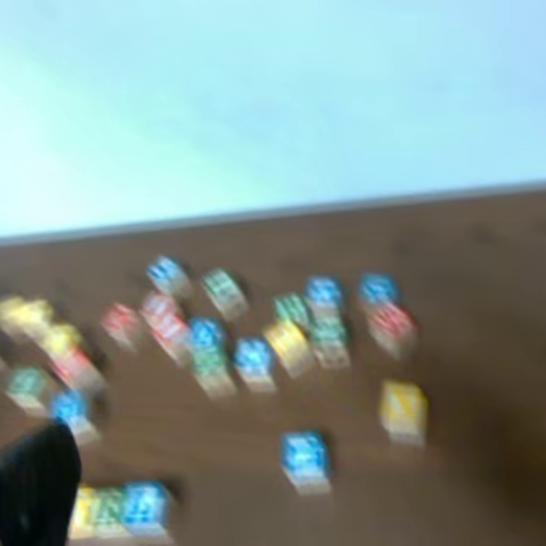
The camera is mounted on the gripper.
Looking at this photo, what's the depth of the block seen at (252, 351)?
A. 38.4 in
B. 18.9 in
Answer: B.
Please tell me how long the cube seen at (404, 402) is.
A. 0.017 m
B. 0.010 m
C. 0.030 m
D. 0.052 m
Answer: D.
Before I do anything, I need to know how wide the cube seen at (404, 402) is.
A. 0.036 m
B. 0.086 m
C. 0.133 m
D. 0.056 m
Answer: A.
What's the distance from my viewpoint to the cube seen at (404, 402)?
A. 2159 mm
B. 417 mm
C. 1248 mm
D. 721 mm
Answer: B.
